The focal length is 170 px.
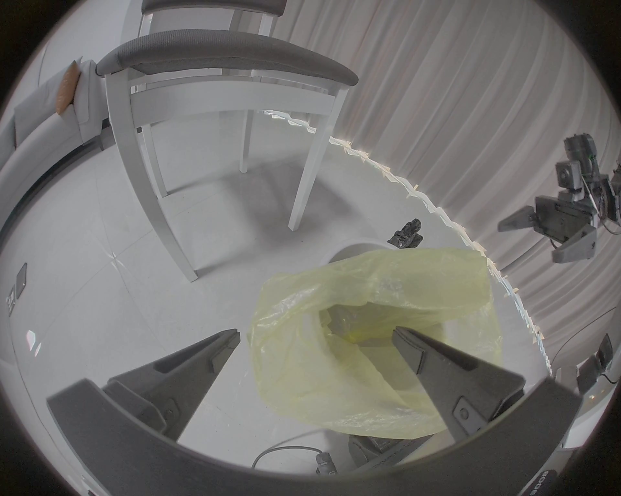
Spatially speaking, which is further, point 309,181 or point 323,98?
point 309,181

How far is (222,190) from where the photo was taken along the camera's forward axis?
0.559 metres

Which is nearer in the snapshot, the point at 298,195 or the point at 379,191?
the point at 298,195

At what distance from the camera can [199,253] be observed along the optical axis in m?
0.404

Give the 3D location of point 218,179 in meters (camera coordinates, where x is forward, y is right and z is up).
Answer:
(0.587, -0.368, 0.279)

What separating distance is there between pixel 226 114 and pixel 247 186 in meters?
1.129

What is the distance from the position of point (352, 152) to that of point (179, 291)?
4.469ft

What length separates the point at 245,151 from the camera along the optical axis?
57.8cm

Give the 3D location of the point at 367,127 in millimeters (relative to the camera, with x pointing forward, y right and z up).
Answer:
(1021, 415, 893)

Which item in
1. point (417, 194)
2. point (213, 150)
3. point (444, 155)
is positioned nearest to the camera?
point (213, 150)

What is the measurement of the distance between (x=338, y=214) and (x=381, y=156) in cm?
81.8

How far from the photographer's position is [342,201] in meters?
0.727

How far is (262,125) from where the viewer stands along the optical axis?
1062 millimetres

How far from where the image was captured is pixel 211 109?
0.474 ft

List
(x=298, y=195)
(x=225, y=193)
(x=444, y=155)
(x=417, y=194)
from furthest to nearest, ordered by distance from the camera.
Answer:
(x=417, y=194), (x=444, y=155), (x=225, y=193), (x=298, y=195)

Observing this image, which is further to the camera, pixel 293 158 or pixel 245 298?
pixel 293 158

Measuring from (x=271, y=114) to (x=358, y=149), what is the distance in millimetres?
928

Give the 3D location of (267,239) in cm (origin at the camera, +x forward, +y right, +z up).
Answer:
(49.5, -13.2, 2.9)

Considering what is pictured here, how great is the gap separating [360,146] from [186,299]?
141.5cm

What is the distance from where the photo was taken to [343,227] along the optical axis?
2.060ft

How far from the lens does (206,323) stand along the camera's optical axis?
0.318 m

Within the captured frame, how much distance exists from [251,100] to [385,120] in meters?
1.202

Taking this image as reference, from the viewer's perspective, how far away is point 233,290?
14.99 inches
